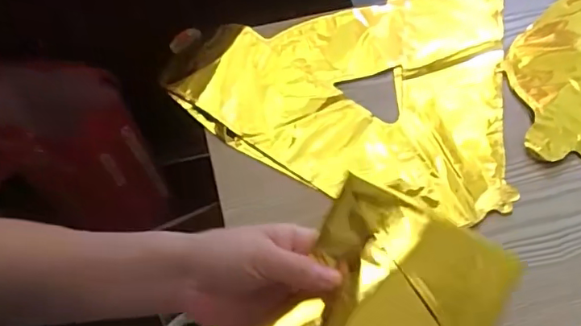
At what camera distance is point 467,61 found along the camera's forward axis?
536 millimetres

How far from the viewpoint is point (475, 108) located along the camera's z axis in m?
0.50

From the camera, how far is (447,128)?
0.50 metres

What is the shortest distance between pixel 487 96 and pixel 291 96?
199 mm

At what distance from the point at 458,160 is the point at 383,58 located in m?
0.14

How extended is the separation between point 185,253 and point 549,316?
0.28m

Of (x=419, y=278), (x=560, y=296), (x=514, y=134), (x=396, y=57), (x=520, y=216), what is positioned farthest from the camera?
(x=396, y=57)

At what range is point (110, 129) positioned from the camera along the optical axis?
1158 mm

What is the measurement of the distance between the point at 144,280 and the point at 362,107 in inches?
10.73

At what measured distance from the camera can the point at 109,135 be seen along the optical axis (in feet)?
3.80

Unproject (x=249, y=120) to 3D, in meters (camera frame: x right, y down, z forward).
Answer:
(-0.040, -0.043, 0.558)

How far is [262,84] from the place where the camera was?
55.1 cm

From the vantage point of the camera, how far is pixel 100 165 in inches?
46.47

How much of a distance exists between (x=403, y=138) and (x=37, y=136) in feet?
2.96

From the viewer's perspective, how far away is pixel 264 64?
0.56 meters

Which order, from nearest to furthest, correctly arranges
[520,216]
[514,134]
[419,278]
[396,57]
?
[419,278]
[520,216]
[514,134]
[396,57]

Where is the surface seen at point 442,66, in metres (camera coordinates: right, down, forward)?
(0.161, -0.102, 0.539)

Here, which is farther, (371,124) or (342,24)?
(342,24)

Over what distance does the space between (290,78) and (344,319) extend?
0.31m

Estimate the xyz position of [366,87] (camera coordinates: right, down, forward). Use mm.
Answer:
(79, -78, 538)

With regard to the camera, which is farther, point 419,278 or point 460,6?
point 460,6

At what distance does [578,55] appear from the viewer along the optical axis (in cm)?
53.0

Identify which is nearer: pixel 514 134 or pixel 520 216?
pixel 520 216
